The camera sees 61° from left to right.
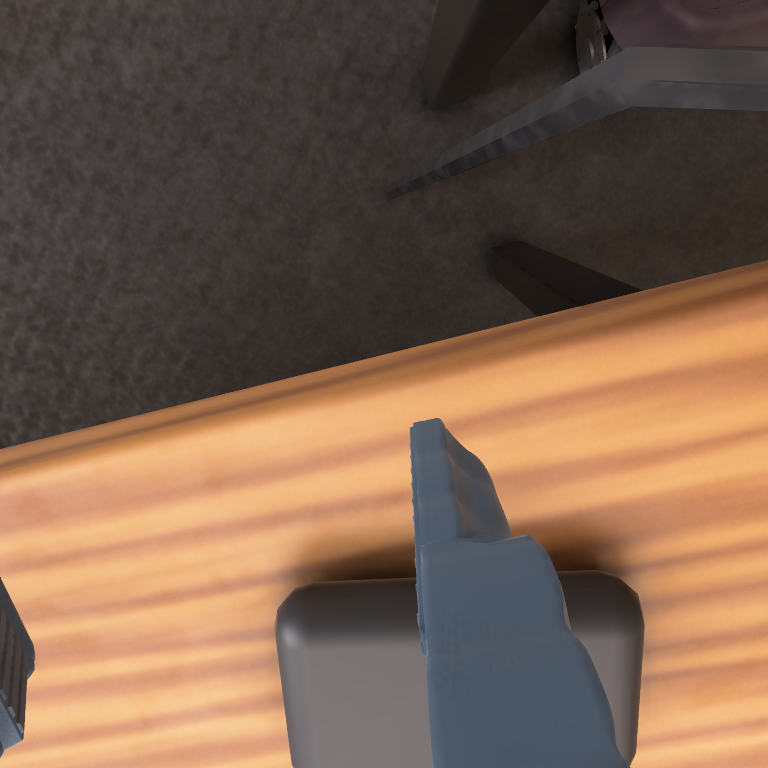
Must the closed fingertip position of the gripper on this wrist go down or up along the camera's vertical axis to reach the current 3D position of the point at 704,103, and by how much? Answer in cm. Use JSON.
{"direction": "up", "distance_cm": 12.6}

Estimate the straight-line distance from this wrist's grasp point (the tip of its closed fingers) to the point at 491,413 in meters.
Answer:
0.058

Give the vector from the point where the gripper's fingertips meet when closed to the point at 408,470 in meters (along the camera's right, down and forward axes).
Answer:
(-0.001, 0.005, 0.055)

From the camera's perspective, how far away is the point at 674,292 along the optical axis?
0.818ft

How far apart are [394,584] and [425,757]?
0.221 feet

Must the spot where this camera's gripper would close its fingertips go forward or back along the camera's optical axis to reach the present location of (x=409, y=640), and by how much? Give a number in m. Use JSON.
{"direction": "forward", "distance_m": 0.040}

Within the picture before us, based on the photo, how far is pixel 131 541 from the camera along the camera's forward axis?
25.7cm

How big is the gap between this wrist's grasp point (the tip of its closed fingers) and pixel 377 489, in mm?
60

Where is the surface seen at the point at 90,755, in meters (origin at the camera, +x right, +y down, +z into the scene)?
(-0.131, 0.166, 0.289)

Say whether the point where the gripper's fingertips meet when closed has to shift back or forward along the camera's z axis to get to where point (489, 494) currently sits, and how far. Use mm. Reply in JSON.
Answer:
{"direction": "back", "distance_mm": 35}

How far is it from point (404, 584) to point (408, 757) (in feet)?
0.218

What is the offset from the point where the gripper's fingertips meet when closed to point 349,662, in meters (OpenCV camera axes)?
(-0.023, 0.073, 0.042)

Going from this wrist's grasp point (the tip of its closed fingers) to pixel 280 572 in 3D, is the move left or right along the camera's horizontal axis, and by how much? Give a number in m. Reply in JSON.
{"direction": "left", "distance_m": 0.052}

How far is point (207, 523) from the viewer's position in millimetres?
254

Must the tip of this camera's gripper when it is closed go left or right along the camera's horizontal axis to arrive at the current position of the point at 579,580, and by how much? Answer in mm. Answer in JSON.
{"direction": "right", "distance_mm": 62}

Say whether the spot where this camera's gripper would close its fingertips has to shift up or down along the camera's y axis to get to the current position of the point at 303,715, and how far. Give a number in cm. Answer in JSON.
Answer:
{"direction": "down", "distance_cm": 9.6}

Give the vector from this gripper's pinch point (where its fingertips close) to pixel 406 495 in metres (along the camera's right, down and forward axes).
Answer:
(-0.002, 0.015, 0.058)

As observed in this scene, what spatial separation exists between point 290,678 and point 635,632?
0.416ft

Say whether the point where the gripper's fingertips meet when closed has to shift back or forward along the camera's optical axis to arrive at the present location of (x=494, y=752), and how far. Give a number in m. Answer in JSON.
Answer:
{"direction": "back", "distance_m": 0.118}

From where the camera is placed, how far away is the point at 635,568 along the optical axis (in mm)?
257
